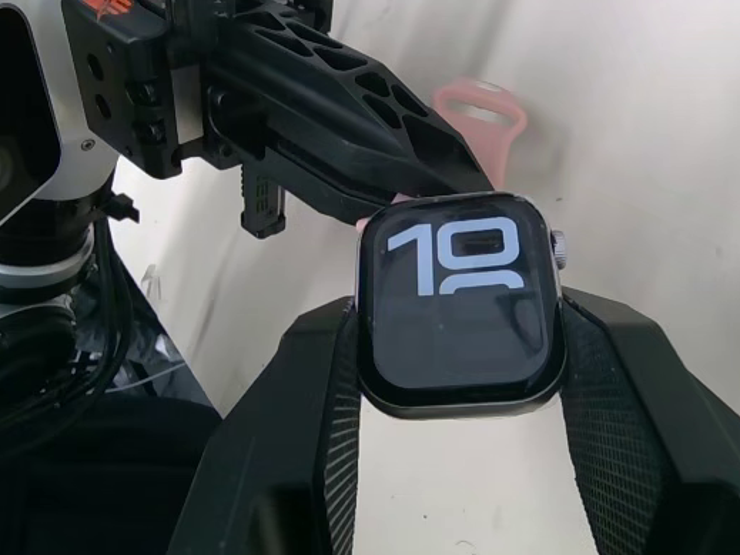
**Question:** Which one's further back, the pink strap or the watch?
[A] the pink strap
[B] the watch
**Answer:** A

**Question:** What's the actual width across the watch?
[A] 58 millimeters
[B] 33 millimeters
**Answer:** B

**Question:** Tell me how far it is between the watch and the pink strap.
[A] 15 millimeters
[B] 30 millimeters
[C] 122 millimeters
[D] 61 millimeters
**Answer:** C

